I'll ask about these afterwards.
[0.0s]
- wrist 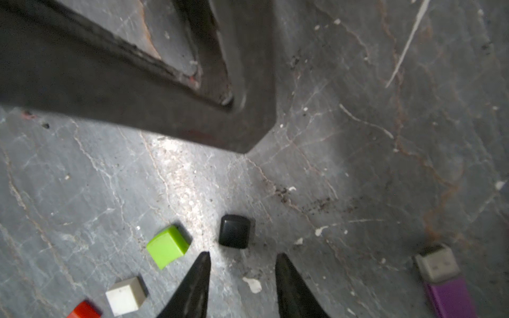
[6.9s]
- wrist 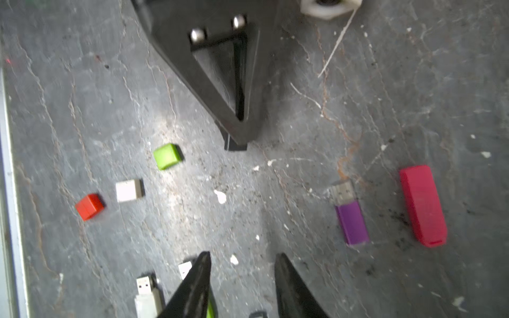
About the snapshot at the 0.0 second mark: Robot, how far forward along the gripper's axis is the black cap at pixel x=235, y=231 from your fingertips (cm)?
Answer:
1.1 cm
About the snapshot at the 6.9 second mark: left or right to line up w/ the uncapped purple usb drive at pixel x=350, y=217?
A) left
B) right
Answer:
B
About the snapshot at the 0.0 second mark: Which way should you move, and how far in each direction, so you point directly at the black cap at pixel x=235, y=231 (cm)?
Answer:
0.7 cm to the left / 0.9 cm up
